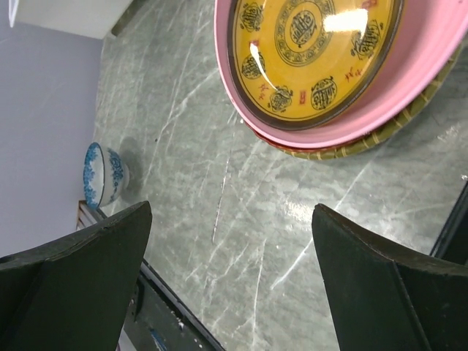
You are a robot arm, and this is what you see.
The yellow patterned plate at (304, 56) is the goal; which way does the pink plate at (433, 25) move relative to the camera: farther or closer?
farther
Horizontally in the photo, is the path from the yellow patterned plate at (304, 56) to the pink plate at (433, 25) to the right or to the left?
right
